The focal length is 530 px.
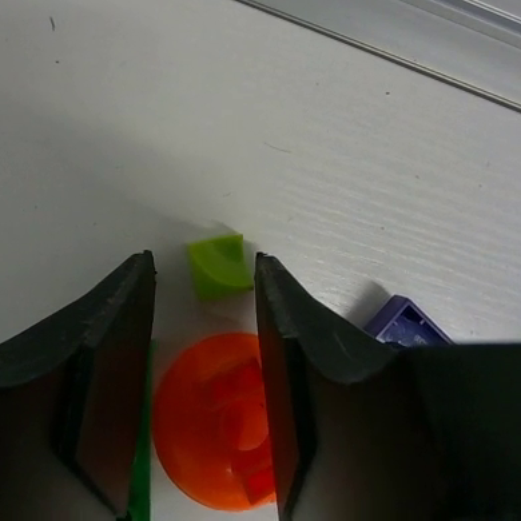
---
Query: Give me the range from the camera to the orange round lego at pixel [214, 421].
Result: 5 inches
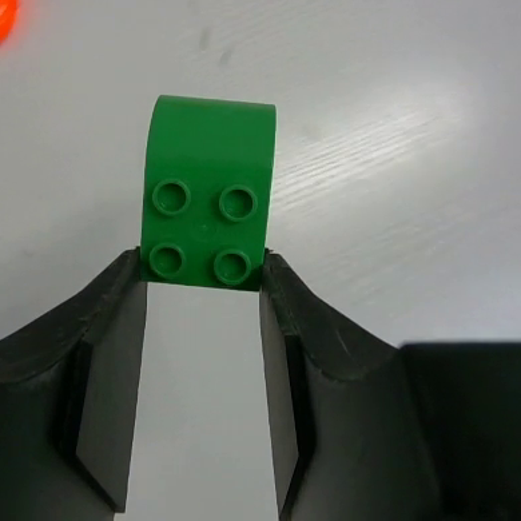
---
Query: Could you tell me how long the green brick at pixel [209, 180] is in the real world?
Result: 2 inches
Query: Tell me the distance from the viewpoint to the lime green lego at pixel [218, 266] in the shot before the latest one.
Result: 6 inches
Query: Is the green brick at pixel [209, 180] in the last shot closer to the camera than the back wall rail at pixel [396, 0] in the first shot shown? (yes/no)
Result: Yes
